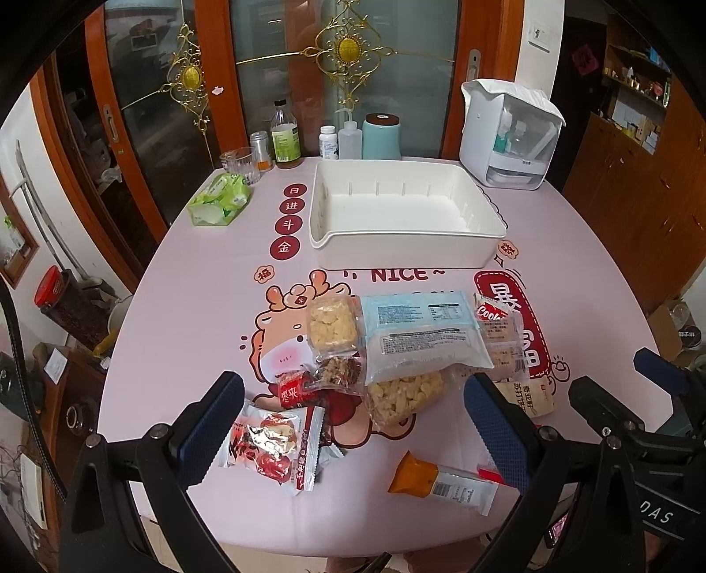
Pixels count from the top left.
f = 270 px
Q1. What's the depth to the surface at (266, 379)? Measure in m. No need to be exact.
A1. 0.32 m.

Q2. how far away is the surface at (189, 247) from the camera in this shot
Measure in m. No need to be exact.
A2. 0.48 m.

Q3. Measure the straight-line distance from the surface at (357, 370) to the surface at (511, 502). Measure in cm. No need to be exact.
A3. 26 cm.

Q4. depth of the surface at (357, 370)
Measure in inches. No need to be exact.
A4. 12 in.

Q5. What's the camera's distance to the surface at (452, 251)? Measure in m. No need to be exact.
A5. 0.40 m.

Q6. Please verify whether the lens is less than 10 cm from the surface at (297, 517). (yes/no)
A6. No.

